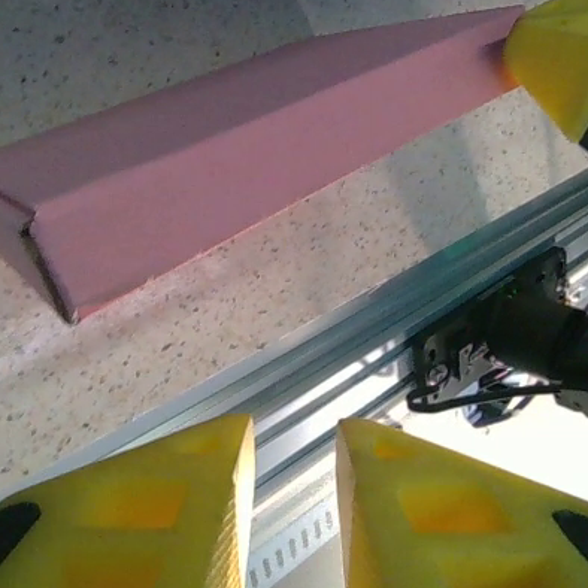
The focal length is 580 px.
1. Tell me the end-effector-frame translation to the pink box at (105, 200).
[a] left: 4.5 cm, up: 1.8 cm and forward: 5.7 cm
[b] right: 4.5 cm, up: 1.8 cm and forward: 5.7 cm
a
